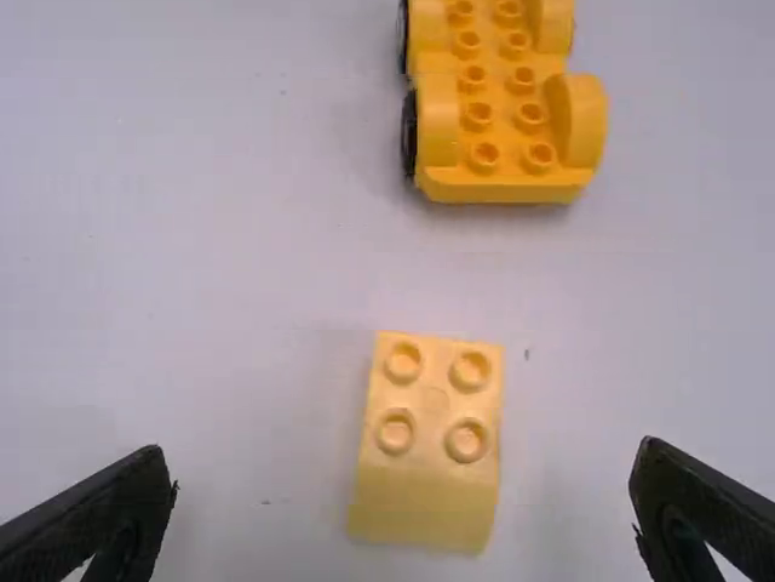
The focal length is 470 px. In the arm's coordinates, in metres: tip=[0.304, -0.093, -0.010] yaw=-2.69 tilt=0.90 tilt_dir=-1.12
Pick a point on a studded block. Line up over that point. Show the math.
Studded block: pixel (430, 440)
Going straight down, the gripper lands at: (400, 473)
Gap right in the image ≈ 0.008 m
Gap up in the image ≈ 0.006 m
Image right, in the arm's axes = (cos(yaw), sin(yaw)) = (cos(-2.69), sin(-2.69)) = (-0.900, -0.436)
Image up, in the arm's axes = (-sin(yaw), cos(yaw)) = (0.436, -0.900)
Move = gap right × image right + gap up × image up = 0.008 × (-0.900, -0.436) + 0.006 × (0.436, -0.900) = (-0.005, -0.009) m
New position = tip + move = (0.304, -0.093) + (-0.005, -0.009) = (0.299, -0.102) m
Length of the move = √((-0.005)² + (-0.009)²) = 0.010 m
Already lined up (within 0.02 m)? 0.010 < 0.02, so yes
